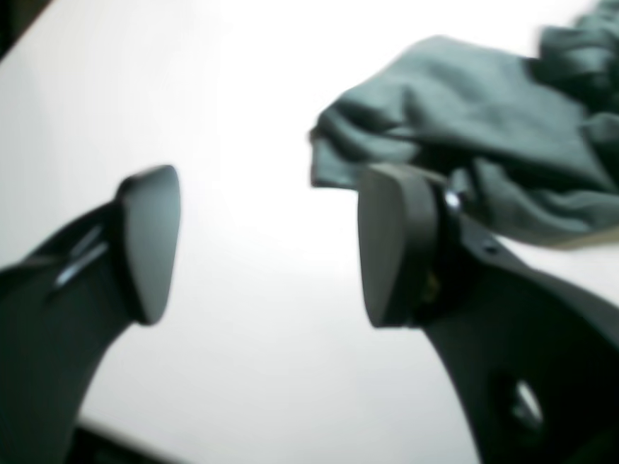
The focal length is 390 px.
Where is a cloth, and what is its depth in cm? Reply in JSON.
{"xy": [559, 134], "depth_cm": 27.8}
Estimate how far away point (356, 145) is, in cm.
28.3
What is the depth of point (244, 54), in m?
0.308
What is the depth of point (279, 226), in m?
0.265
